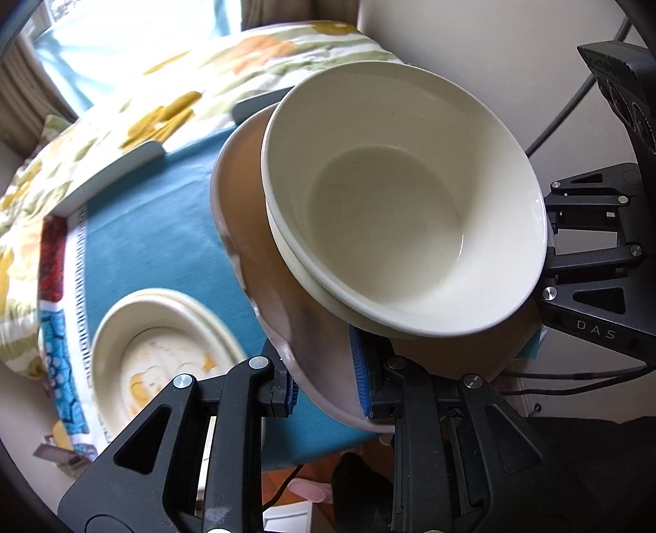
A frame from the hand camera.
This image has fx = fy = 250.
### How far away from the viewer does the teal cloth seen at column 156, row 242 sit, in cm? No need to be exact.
24 centimetres

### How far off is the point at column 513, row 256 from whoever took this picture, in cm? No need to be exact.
9 centimetres

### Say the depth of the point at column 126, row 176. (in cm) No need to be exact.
29 centimetres

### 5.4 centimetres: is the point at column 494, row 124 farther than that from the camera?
yes

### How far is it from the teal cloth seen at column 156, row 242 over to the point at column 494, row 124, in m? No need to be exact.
0.32 metres

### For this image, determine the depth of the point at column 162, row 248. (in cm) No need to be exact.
24 centimetres

